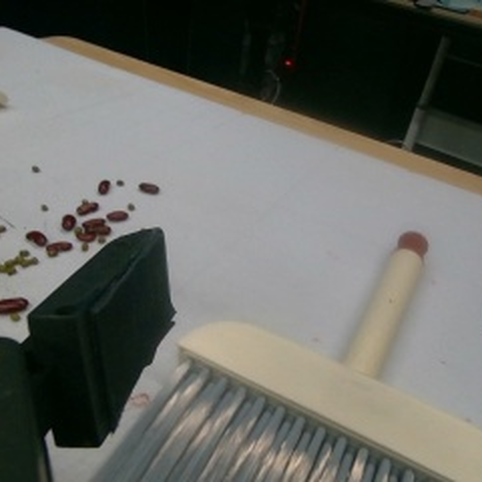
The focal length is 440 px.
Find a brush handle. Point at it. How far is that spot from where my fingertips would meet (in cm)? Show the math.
Where the fingertips would meet: at (329, 266), depth ≈ 11.2 cm
Brush handle: at (374, 338), depth ≈ 25.4 cm
Forward = object depth − fingertip depth = 25.4 − 11.2 = 14.2 cm
Right of the fingertips ≈ 3.8 cm
Down from the fingertips ≈ 5.0 cm
Total distance = √(forward² + right² + down²) = √(14.2² + 3.8² + 5.0²) = 15.5 cm
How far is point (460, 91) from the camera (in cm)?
154.3
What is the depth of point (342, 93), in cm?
181.6
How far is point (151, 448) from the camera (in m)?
0.183
